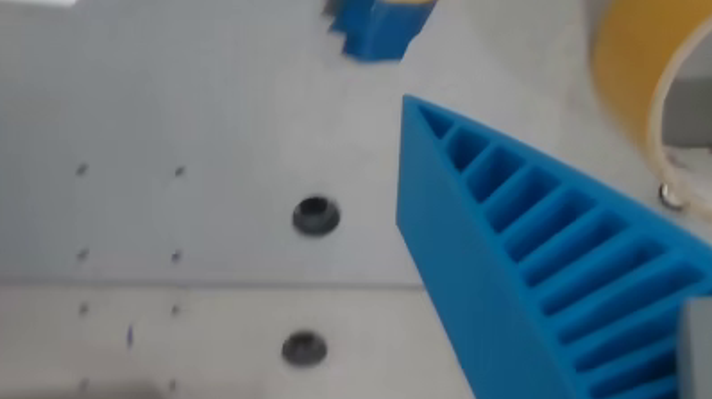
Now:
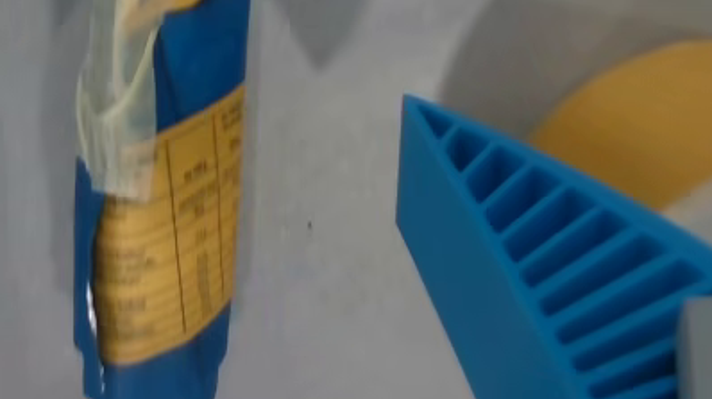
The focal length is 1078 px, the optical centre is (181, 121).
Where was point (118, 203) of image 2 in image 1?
out of view
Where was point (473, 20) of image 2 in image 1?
out of view
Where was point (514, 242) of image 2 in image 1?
on the gripper
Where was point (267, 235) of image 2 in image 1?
out of view
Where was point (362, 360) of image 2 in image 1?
[478, 79]
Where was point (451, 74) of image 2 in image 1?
out of view
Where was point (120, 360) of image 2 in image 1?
out of view
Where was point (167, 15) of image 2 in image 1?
out of view
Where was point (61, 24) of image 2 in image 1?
out of view
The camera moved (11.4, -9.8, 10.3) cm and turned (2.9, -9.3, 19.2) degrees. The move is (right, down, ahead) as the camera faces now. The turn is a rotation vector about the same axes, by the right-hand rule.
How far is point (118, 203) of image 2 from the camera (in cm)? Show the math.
Match in image 1: out of view, so can't triangulate
Depth by eye ≈ 20.4 cm
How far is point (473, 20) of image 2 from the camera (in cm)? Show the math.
Match in image 1: out of view, so can't triangulate
Depth by eye ≈ 22.9 cm
